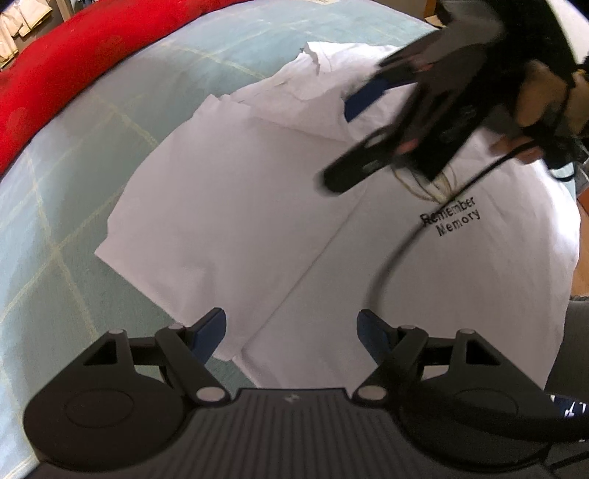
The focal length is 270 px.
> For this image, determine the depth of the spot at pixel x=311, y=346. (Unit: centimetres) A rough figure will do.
Its depth is about 17 centimetres.
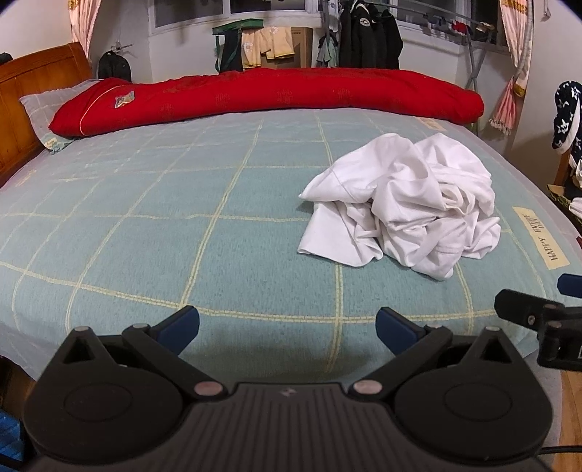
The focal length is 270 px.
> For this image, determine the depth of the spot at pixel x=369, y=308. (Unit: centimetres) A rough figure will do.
Its depth is about 24 centimetres.
